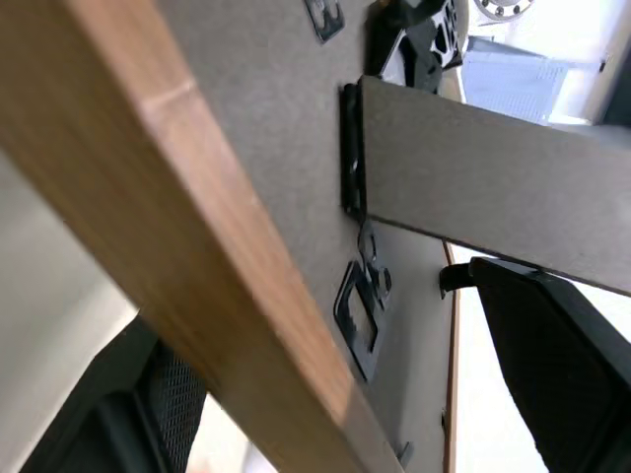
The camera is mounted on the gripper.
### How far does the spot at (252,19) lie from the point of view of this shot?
2.4 inches

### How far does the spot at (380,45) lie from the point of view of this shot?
4.4 inches

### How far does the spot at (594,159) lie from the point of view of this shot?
4.1 inches

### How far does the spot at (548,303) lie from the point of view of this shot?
2.8 inches

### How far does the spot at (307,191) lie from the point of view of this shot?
2.9 inches

